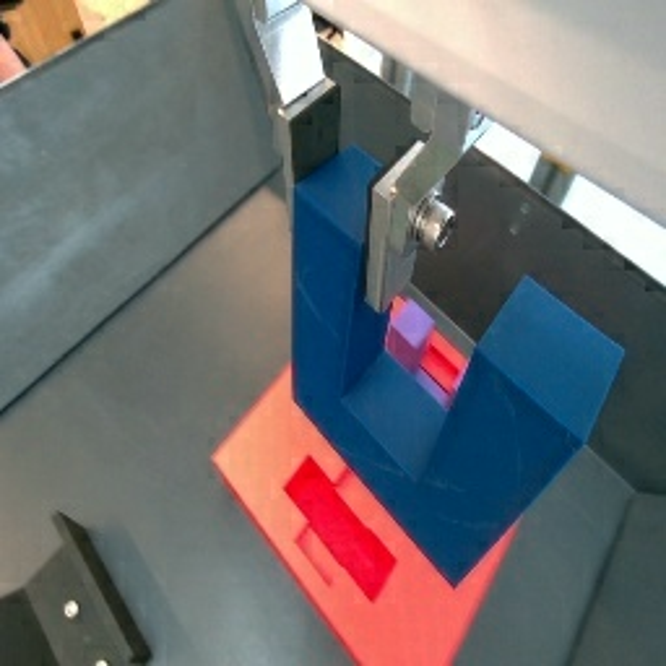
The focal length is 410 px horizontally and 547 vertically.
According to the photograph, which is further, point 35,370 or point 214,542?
point 35,370

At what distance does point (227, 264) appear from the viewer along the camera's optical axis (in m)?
0.53

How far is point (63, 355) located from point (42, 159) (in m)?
0.17

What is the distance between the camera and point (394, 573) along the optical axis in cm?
33.6

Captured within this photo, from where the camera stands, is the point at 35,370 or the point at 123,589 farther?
the point at 35,370

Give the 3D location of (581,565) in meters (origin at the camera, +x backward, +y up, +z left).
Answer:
(-0.392, -0.171, -0.249)

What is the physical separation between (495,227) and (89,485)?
468 mm

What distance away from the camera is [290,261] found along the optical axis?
0.54m

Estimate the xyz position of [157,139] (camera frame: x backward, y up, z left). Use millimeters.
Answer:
(-515, 185, 215)

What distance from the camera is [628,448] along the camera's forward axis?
0.41 meters

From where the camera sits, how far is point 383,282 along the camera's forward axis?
0.13 m

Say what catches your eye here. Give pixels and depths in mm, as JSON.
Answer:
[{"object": "board", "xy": [326, 498], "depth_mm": 392}]

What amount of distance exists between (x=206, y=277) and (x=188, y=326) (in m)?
0.06

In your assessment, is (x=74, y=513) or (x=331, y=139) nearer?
(x=331, y=139)

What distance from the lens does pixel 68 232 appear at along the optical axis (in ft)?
1.53

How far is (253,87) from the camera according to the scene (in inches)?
22.83

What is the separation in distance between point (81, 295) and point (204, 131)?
0.730 feet

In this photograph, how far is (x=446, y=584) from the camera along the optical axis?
1.089 feet
